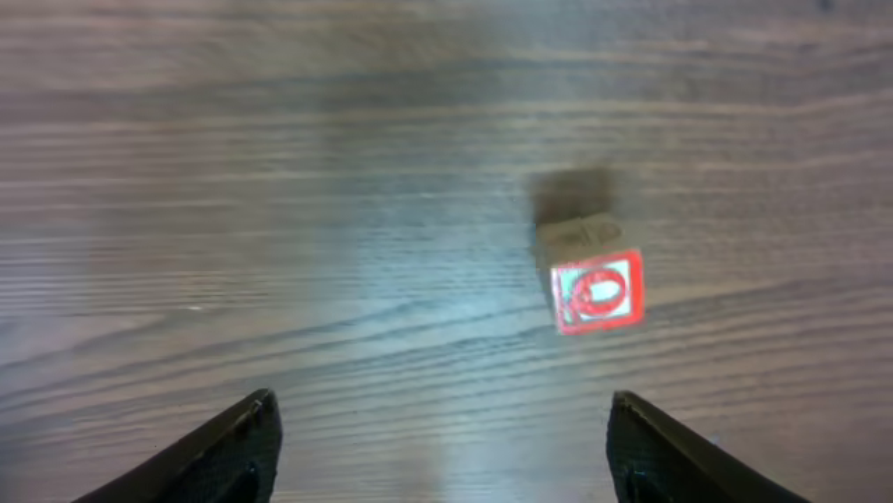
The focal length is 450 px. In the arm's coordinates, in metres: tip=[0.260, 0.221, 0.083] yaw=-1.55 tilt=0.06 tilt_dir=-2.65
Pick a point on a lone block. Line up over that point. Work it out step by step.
Lone block: pixel (597, 285)
Going straight down, the gripper lands at: (437, 230)
Gap right in the image ≈ 0.053 m
Gap up in the image ≈ -0.005 m
Image right, in the arm's axes = (cos(yaw), sin(yaw)) = (cos(-1.55), sin(-1.55)) = (0.021, -1.000)
Image up, in the arm's axes = (-sin(yaw), cos(yaw)) = (1.000, 0.021)
Move = gap right × image right + gap up × image up = 0.053 × (0.021, -1.000) + (-0.005) × (1.000, 0.021) = (-0.004, -0.053) m
New position = tip + move = (0.260, 0.221) + (-0.004, -0.053) = (0.256, 0.168) m
Length of the move = √((-0.004)² + (-0.053)²) = 0.053 m
Lined up before moving (within 0.02 m)? 0.053 ≥ 0.02, so no
